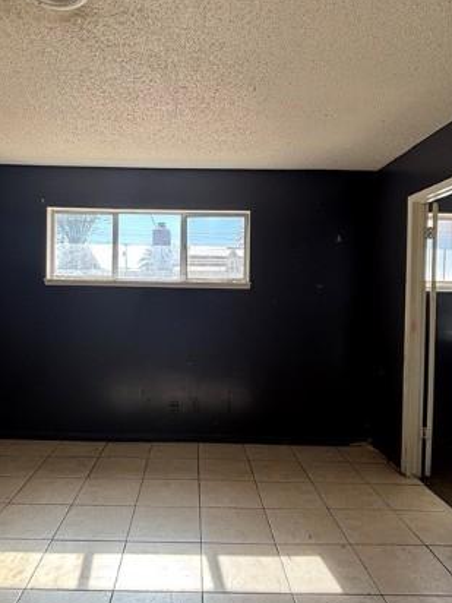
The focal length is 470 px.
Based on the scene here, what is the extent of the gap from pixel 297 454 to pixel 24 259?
292cm

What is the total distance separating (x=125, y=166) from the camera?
4012mm

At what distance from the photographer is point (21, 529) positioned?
2.53 meters

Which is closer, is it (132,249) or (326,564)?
(326,564)

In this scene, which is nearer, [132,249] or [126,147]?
[126,147]

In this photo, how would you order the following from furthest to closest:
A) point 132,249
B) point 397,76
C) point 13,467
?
point 132,249, point 13,467, point 397,76

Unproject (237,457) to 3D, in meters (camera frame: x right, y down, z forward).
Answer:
(0.07, 1.27, 3.88)

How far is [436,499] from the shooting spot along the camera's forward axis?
10.7 ft

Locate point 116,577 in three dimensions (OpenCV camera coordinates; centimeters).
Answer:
(-52, 127, 214)

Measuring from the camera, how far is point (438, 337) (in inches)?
166

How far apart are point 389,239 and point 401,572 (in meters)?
2.44

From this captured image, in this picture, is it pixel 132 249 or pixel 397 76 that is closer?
pixel 397 76

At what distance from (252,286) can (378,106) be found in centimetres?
187

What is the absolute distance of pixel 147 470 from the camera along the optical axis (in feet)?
11.5

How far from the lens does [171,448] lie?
401 cm

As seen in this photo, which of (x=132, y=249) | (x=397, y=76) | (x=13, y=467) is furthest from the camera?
(x=132, y=249)

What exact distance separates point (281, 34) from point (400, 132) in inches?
63.2

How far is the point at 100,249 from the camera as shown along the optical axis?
4147 mm

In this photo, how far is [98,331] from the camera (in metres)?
4.11

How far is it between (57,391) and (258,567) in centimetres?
249

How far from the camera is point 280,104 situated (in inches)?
106

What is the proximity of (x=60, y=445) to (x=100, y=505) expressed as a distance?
1274 mm

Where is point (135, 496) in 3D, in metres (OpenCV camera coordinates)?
(-0.61, 1.27, 3.02)
